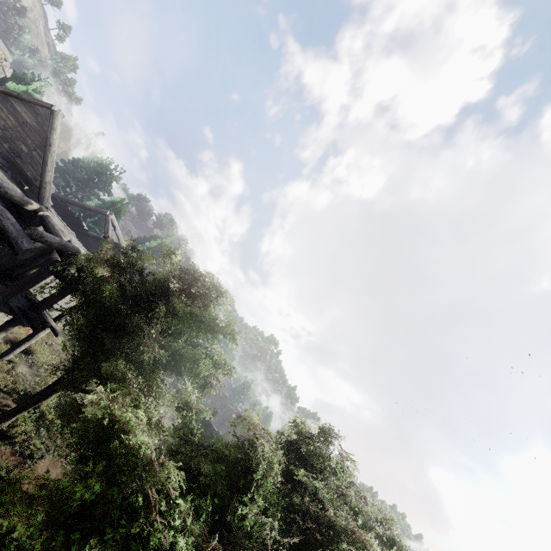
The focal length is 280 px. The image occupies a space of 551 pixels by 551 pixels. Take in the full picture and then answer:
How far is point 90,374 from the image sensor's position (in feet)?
26.1

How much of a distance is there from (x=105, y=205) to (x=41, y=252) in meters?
19.8

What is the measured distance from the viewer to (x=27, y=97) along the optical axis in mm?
12883

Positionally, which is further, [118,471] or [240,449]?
[240,449]

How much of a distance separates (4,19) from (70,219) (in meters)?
60.8

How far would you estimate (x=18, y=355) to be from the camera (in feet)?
46.2

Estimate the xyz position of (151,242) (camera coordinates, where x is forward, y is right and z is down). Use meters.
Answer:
(39.47, -17.82, -4.75)

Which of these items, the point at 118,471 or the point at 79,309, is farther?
the point at 79,309

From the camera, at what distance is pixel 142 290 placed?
10977 millimetres

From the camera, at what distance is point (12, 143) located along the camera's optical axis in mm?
12109

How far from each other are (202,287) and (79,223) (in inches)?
750

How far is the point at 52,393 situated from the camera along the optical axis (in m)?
9.98

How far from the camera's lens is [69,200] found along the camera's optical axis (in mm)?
20922

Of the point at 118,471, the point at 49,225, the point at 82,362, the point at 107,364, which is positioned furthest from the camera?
the point at 49,225

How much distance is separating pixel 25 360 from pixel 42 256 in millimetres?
5730

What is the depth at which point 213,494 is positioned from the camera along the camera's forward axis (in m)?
4.76

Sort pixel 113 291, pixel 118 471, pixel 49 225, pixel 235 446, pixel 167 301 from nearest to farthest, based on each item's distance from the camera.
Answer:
pixel 118 471 < pixel 235 446 < pixel 113 291 < pixel 167 301 < pixel 49 225

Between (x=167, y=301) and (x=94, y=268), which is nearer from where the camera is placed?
(x=94, y=268)

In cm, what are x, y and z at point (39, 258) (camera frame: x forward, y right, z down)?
(1286, -1103, -78)

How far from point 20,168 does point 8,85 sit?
57.6 ft

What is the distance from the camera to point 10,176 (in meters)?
11.0

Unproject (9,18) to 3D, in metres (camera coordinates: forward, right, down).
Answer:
(51.47, -49.62, -48.01)

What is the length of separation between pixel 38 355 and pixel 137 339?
1072 centimetres
